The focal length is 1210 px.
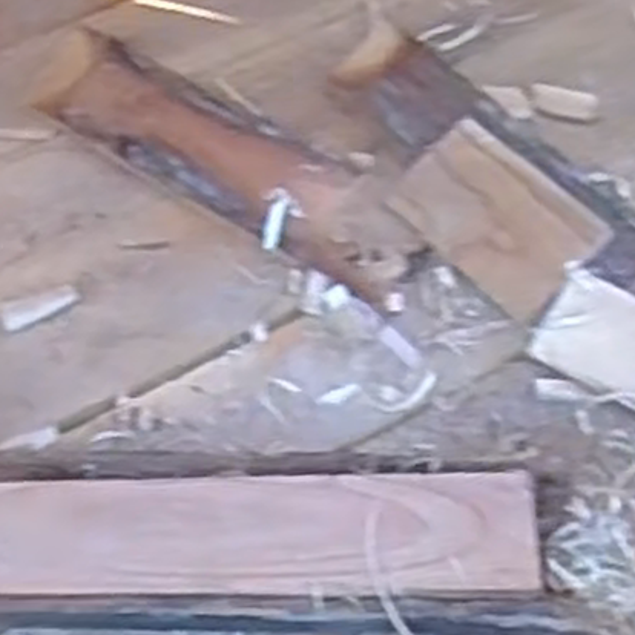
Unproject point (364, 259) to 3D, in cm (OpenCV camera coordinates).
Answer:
(2.9, -3.6, 75.5)

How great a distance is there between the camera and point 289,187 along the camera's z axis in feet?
2.497

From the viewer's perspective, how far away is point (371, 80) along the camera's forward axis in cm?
81.4

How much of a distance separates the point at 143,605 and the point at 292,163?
1.038 ft

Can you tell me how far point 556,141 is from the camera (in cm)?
81.2

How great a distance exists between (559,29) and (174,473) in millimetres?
461

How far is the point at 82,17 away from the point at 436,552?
51.3 centimetres

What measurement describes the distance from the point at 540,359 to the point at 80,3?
445 millimetres

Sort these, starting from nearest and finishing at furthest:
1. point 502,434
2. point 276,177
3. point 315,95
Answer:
point 502,434 → point 276,177 → point 315,95

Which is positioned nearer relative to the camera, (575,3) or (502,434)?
(502,434)

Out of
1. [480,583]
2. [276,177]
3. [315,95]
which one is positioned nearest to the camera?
[480,583]

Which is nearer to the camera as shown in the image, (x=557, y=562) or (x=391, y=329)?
(x=557, y=562)

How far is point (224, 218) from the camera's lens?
2.514 ft

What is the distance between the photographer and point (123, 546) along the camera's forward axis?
583mm

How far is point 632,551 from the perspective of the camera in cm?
64.8

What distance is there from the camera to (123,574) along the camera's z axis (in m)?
0.580

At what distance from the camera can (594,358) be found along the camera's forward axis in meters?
0.702

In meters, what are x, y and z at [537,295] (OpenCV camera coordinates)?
(0.129, -0.013, 0.724)

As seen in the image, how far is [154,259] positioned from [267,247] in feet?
0.243

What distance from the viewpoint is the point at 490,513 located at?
1.954 ft

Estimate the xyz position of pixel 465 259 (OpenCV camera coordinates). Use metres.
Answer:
(0.090, -0.035, 0.746)

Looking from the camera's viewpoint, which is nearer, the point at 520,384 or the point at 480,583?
the point at 480,583

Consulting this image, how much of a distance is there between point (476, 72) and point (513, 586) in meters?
0.409
